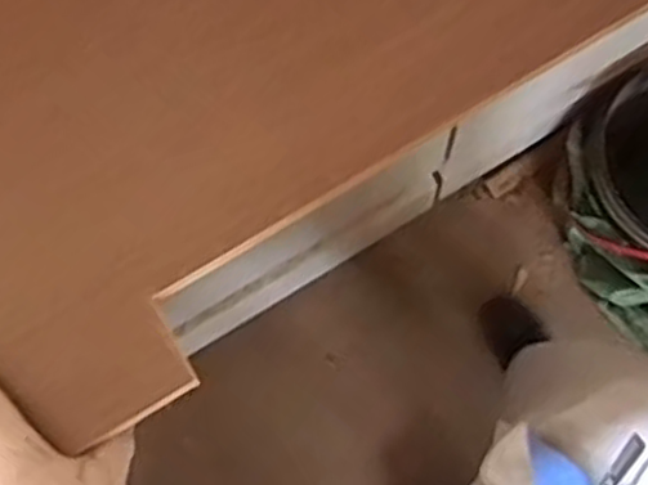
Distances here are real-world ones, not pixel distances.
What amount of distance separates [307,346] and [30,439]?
3.387ft

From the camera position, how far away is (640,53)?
135.0cm

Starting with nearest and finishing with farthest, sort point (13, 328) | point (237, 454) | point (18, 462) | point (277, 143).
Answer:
point (18, 462), point (13, 328), point (277, 143), point (237, 454)

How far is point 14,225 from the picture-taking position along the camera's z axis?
62.0 cm

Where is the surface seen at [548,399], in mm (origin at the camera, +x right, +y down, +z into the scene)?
(207, 144, 800)

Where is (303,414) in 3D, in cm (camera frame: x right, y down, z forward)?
(-3.7, 30.7, 156.7)

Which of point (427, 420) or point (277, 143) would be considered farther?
point (427, 420)

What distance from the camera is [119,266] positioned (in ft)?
1.976

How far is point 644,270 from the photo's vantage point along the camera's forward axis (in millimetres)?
1378

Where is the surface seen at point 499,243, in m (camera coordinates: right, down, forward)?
(0.347, 0.001, 1.692)

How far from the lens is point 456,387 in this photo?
1.610 meters

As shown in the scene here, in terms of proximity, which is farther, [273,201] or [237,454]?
[237,454]

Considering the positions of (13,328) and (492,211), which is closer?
(13,328)

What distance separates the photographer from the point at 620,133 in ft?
5.237

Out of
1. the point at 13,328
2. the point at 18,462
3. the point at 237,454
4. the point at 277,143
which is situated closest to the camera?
the point at 18,462

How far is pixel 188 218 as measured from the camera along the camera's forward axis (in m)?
0.625

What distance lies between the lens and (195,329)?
48.71 inches

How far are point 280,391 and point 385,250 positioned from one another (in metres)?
0.331

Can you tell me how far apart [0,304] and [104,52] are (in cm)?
21.1

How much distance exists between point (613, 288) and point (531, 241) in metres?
0.210

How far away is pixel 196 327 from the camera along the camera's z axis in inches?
48.73

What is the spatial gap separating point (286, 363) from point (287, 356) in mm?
12

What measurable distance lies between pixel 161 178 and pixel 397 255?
1052 millimetres
